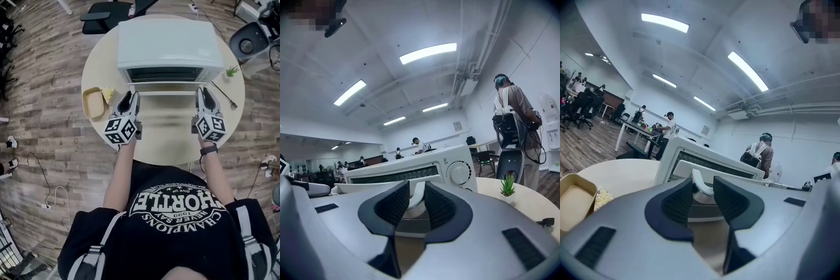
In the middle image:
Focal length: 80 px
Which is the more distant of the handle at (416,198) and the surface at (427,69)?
The surface at (427,69).
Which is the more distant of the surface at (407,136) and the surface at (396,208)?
The surface at (407,136).
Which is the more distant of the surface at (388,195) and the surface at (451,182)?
The surface at (451,182).
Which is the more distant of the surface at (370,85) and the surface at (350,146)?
The surface at (350,146).
